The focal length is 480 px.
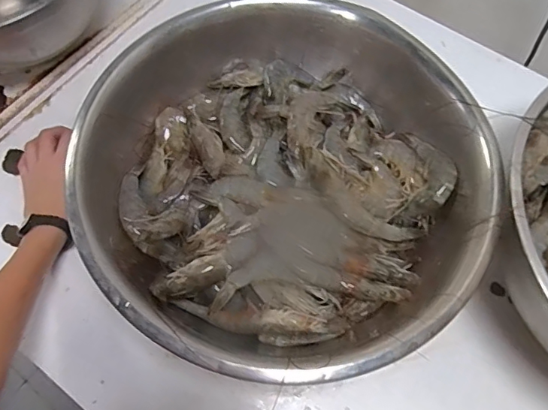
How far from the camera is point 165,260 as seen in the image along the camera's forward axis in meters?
0.44

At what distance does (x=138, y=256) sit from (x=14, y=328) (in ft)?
0.39

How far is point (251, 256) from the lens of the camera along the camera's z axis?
0.43 m

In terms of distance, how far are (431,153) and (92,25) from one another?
1.579 feet

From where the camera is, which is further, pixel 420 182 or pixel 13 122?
pixel 13 122

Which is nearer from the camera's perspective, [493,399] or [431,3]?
[493,399]

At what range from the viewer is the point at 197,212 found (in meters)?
0.46

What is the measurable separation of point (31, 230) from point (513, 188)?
44.8 centimetres

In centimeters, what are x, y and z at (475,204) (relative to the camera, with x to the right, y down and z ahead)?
(17.2, -0.1, 42.9)

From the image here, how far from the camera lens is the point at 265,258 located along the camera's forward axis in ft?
1.41

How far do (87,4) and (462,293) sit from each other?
516 millimetres

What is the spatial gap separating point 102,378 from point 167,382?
67 mm

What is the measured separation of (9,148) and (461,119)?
509 mm

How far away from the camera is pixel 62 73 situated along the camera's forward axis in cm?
62.2

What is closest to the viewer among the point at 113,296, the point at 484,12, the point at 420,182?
the point at 113,296

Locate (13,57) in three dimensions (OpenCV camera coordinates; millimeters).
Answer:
(-309, -176, 549)

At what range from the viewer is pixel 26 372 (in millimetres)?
1266

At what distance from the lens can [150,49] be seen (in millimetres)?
479

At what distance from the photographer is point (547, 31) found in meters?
0.66

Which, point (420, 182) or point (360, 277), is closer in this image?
point (360, 277)

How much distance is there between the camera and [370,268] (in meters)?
0.44

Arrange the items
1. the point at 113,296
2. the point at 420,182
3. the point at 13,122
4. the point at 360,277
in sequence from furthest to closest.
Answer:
the point at 13,122, the point at 420,182, the point at 360,277, the point at 113,296

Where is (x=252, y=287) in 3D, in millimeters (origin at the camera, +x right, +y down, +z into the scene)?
(-20, 71, 421)
